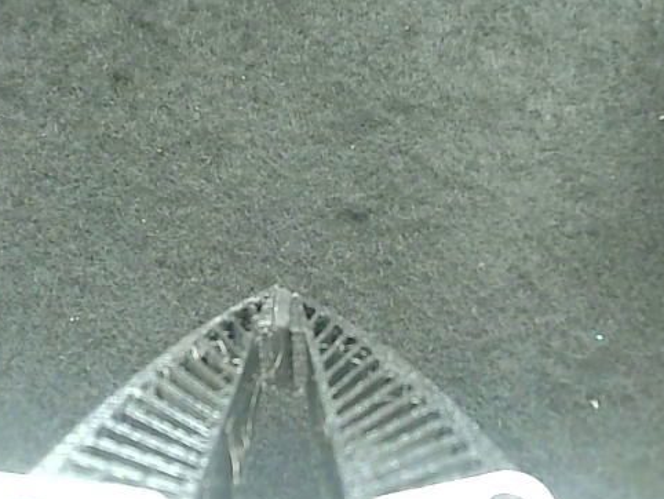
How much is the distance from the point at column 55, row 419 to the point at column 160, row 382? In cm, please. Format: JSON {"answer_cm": 7.6}
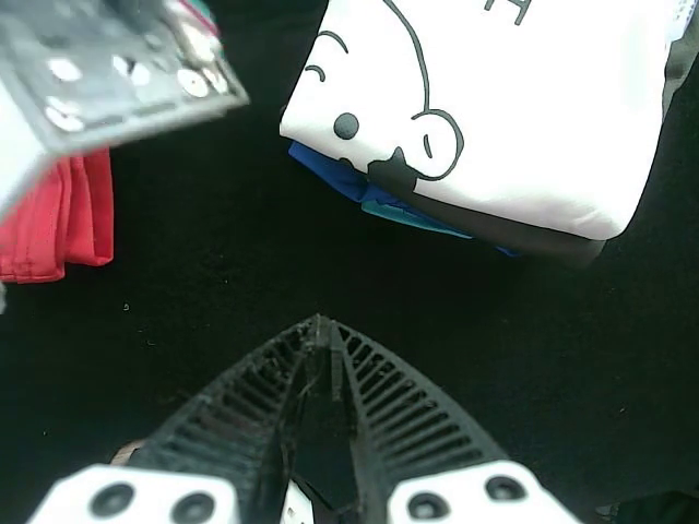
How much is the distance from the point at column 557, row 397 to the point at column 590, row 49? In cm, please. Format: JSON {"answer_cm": 20.3}
